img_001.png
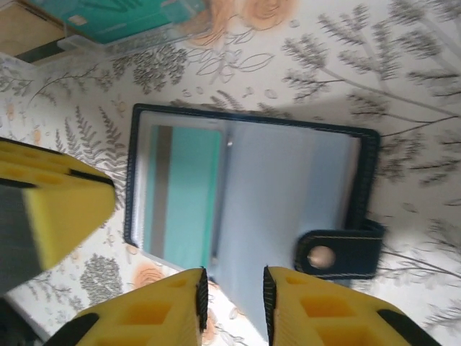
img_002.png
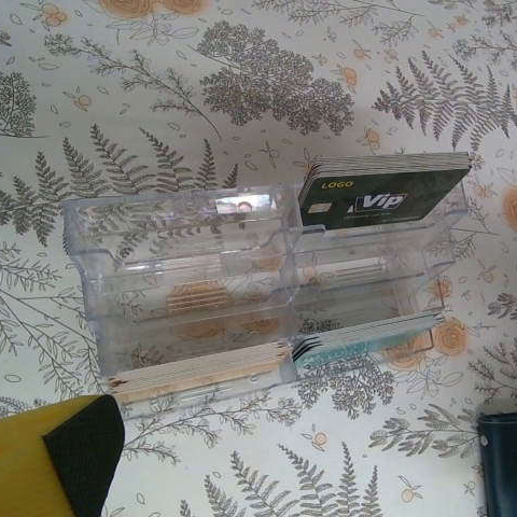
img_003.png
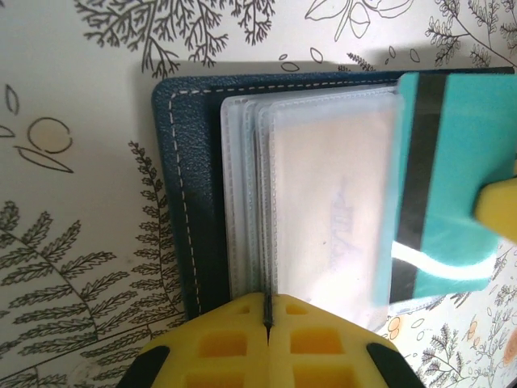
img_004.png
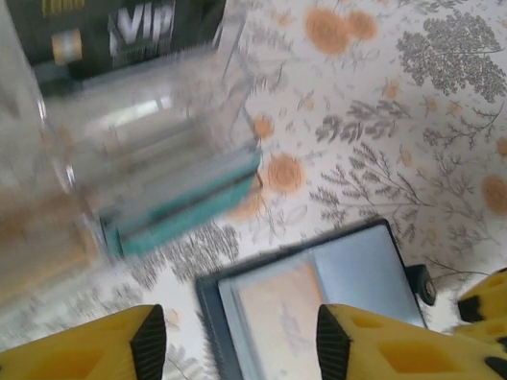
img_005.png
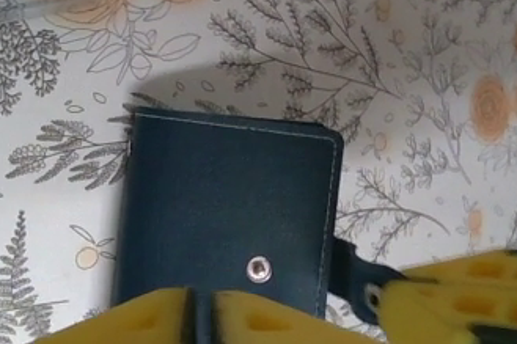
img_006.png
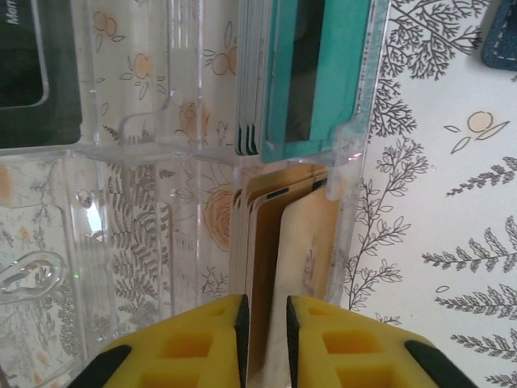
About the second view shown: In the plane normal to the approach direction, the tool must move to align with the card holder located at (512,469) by 13.7 cm right and 19.2 cm down.
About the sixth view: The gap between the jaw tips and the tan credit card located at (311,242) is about 3.3 cm.
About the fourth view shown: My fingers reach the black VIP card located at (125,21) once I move 4.6 cm left, 6.6 cm up and 9.6 cm forward.
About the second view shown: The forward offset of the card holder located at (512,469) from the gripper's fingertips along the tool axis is 13.2 cm.
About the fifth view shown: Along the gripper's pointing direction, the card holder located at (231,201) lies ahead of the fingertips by 10.4 cm.
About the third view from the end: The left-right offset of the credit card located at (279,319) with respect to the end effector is 2.7 cm right.
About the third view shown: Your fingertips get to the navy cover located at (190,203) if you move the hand 1.9 cm left, 3.6 cm up and 0.1 cm back.
